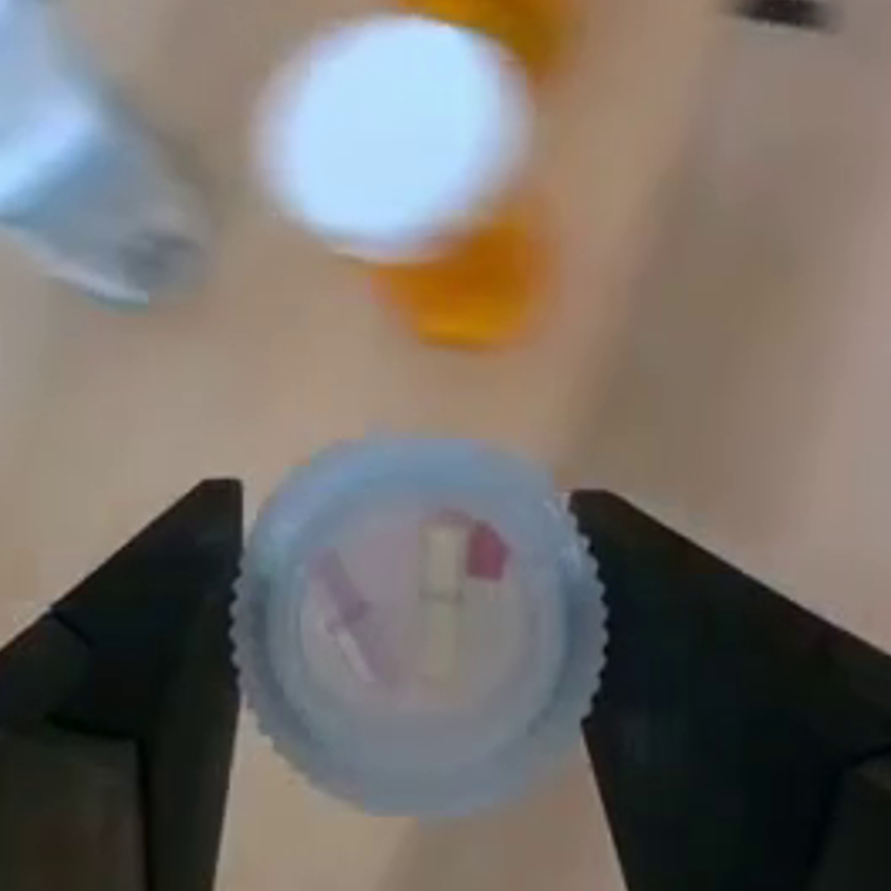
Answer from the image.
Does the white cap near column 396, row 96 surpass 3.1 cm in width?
yes
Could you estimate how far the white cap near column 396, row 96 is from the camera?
19.8 cm
